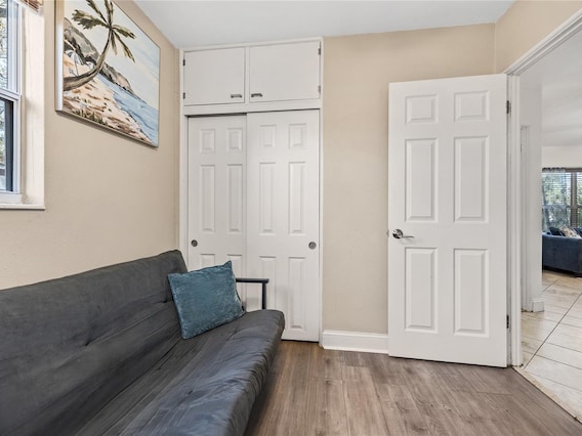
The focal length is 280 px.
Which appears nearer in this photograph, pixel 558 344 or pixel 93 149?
pixel 93 149

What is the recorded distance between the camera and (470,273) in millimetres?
2059

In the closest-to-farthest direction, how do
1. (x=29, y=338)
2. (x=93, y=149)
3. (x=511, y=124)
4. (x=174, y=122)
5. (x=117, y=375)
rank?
(x=29, y=338), (x=117, y=375), (x=93, y=149), (x=511, y=124), (x=174, y=122)

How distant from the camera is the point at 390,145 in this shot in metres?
2.17

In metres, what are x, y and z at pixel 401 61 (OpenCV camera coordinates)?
(0.88, -1.25, 2.28)

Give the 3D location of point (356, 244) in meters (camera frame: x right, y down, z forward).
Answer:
(0.54, 0.22, 2.35)

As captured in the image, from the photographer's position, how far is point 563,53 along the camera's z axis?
238cm

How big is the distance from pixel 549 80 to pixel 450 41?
62.2 inches

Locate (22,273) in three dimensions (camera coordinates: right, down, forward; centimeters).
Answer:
(-116, 24, 123)

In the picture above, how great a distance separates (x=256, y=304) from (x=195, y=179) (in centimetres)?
124

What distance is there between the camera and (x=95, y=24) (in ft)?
5.25

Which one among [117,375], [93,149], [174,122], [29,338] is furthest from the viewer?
[174,122]

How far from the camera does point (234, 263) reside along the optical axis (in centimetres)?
253

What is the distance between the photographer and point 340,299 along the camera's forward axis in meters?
2.36

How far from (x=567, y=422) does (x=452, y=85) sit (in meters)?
2.13

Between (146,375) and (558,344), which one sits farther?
(558,344)

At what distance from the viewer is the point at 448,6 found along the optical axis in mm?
1998

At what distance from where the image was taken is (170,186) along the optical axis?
2428mm

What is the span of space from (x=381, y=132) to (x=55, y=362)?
93.0 inches

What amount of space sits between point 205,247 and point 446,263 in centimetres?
197

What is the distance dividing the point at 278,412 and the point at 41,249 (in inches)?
56.6

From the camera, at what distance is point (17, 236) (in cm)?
121

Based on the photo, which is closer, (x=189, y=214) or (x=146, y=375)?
(x=146, y=375)
